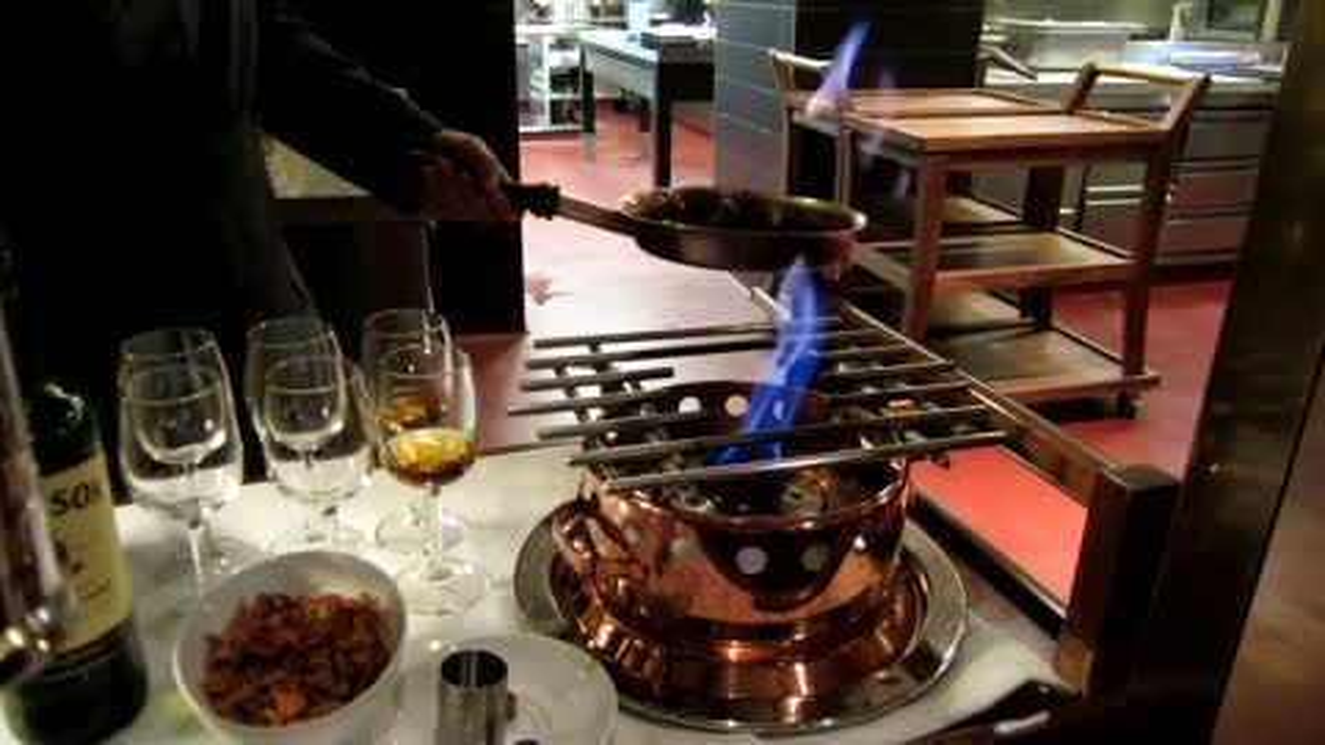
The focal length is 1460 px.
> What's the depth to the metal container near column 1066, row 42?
13.9ft
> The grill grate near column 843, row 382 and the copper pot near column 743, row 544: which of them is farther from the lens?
the grill grate
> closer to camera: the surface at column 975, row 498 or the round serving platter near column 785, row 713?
the round serving platter near column 785, row 713
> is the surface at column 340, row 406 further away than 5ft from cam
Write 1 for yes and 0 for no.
0
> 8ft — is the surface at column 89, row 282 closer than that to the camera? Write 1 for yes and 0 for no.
1
